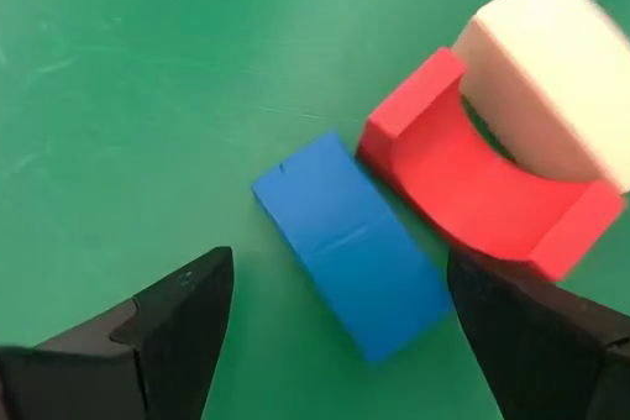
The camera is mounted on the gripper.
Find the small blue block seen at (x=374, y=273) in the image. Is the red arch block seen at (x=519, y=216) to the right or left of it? Right
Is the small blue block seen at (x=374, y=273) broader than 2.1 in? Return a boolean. False
